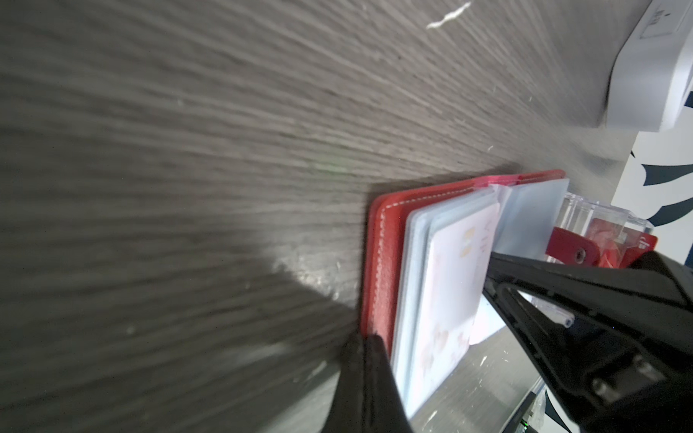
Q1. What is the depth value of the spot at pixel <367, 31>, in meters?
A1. 0.060 m from the camera.

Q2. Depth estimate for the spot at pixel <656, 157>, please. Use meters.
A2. I'd estimate 0.506 m.

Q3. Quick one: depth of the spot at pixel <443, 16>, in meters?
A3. Somewhere near 0.073 m.

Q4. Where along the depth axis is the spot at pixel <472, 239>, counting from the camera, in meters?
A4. Around 0.101 m.

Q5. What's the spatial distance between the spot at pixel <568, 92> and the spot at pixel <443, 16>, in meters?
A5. That's roughly 0.149 m.

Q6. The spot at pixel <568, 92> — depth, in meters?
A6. Close to 0.161 m.

